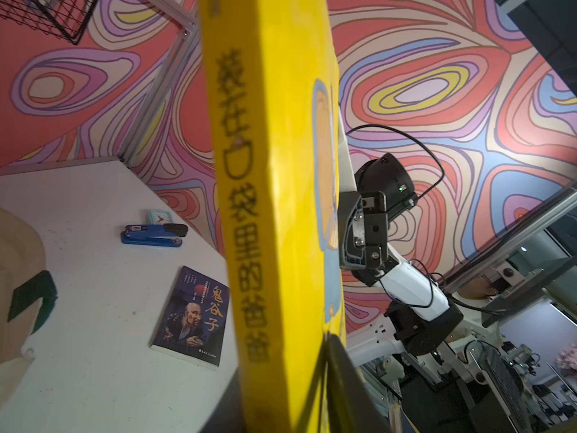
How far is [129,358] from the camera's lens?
1.462 ft

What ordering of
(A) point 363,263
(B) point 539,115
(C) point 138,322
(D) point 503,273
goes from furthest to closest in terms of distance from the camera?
(D) point 503,273 > (B) point 539,115 > (C) point 138,322 > (A) point 363,263

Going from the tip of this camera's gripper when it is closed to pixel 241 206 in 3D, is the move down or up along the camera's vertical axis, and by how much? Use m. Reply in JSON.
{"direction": "up", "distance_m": 0.051}

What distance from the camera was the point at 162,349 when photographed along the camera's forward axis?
0.49 meters

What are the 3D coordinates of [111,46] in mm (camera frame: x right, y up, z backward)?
(-399, 359, -548)

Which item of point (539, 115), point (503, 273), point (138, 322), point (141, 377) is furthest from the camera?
point (503, 273)

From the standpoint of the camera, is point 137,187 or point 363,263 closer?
point 363,263

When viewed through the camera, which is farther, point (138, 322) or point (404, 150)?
point (404, 150)

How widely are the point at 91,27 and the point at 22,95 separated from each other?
0.18m

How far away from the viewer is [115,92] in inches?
25.10

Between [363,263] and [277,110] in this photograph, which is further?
[363,263]

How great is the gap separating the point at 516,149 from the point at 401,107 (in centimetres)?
33.0

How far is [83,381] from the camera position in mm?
385

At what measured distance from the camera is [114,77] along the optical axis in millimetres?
606

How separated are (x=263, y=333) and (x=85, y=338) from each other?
0.53 metres

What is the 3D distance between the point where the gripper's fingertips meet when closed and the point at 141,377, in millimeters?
484

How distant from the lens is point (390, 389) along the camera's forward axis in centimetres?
94.2

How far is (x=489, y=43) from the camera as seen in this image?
1.924 ft

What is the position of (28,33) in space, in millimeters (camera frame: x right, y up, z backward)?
(-453, 300, -426)

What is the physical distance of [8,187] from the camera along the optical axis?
0.50 meters

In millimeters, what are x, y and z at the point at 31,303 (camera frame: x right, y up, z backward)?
(-264, -84, -254)

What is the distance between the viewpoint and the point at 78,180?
0.62m

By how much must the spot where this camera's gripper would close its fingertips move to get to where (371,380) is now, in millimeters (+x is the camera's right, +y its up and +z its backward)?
(305, -515, -800)

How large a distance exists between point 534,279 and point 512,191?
0.23 metres

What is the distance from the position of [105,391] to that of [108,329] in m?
0.10

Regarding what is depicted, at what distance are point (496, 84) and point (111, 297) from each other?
101.4cm

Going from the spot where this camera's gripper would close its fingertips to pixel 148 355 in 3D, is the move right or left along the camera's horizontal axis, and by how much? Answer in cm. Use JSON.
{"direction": "left", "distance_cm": 26.9}
